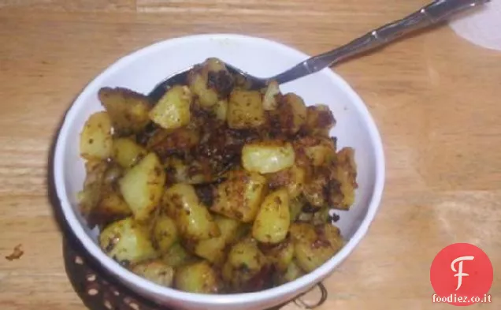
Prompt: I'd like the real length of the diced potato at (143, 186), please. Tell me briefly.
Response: Maybe 3.0 centimeters.

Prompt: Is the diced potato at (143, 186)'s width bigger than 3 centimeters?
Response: no

